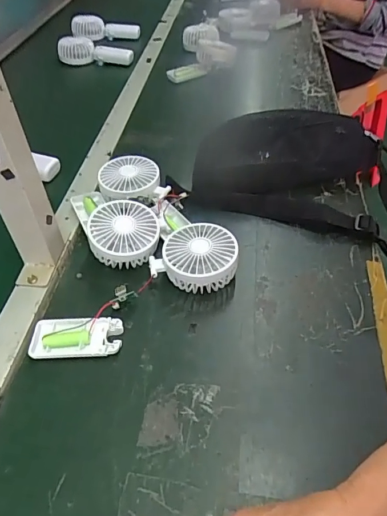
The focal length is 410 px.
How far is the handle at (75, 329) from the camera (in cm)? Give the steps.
Edge pixels: (28, 346), (122, 341)
Actual size ≈ 10.1 cm
Size in pixels = √((122 - 28)² + (346 - 341)²) = 94 px
Depth = focal length × actual size / size in pixels = 410 × 10.1 / 94 = 44.1 cm
